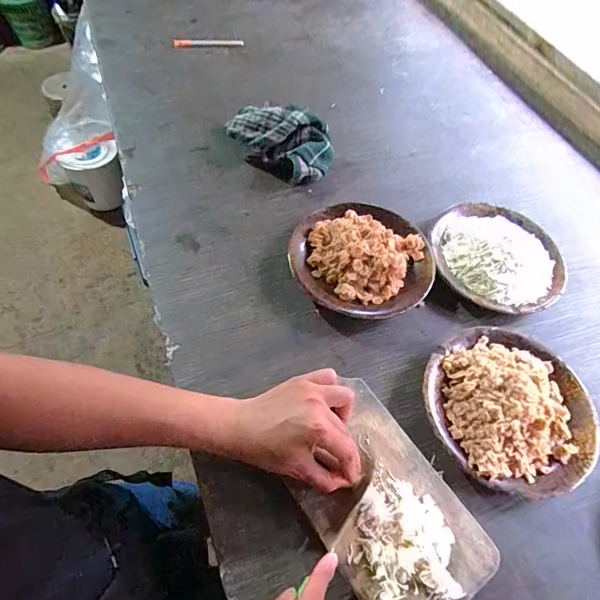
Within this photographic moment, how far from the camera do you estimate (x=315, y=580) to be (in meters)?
0.312

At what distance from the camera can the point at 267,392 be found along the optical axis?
391mm

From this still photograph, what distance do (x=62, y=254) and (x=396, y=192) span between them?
5.008ft

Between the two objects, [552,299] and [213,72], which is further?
[213,72]

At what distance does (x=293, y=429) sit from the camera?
0.344 metres

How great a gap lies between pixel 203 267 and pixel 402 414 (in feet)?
1.022

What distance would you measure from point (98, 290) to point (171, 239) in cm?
114.2

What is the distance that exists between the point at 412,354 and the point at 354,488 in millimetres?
175

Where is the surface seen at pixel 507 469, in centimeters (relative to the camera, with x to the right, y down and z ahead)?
(21.0, 17.2, 40.1)

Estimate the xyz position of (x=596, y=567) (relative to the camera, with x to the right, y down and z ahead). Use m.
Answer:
(0.289, 0.262, 0.385)

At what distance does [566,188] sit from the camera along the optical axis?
67.0cm

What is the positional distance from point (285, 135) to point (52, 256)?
142.3cm

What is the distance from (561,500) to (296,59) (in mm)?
863

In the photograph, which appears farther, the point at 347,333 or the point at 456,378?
the point at 347,333

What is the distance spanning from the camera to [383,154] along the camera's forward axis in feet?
2.223

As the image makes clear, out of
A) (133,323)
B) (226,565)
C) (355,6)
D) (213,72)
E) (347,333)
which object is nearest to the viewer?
(226,565)

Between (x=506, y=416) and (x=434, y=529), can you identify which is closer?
(x=434, y=529)

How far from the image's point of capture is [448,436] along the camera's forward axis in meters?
0.421

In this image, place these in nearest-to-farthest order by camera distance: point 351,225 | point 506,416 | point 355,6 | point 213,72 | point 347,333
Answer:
point 506,416 → point 347,333 → point 351,225 → point 213,72 → point 355,6

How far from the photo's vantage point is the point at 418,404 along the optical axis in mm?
452

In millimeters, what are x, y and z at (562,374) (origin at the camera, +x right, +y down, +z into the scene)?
(304, 86, 463)

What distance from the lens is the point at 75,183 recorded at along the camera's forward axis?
5.554ft

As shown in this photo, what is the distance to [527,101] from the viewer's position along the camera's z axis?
79.7cm
